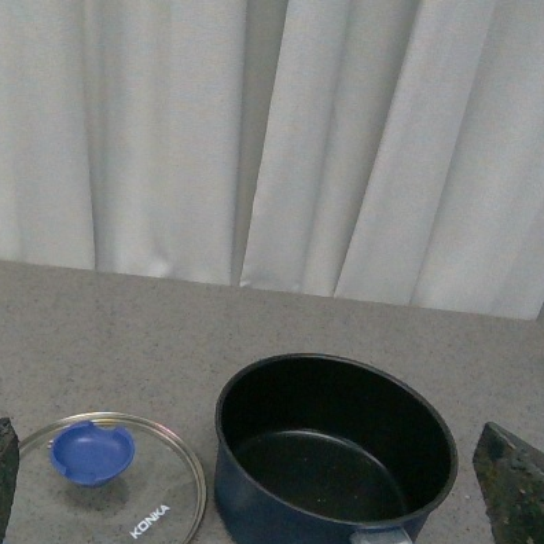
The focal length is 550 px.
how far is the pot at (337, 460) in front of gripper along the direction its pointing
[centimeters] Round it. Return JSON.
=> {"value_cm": 27}
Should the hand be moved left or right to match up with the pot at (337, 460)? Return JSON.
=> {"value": "right"}
